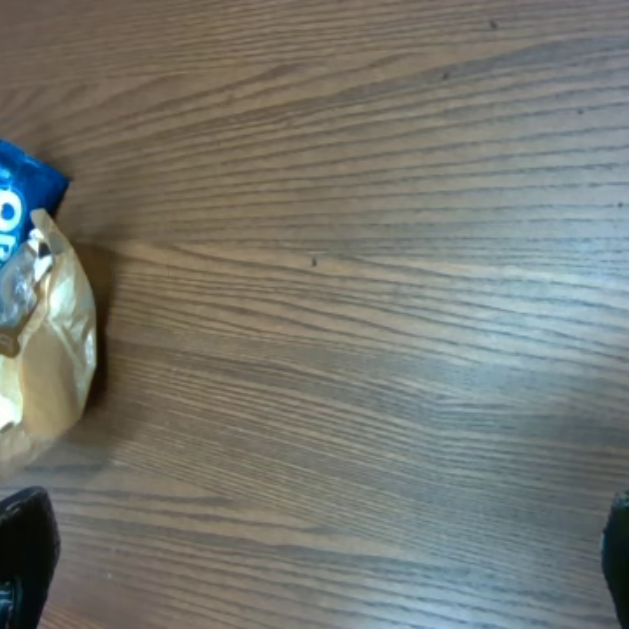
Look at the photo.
Which way do we move the blue packet near (x=23, y=189) to line it up with the gripper, right or left in the photo? -> Right
Right or left: which way would the tan packet near (x=35, y=369) need to move to be horizontally centred in the frame? -> Right
Relative to the photo, should the tan packet near (x=35, y=369) be pushed down or up so it arrives at the blue packet near (x=23, y=189)? -> Up
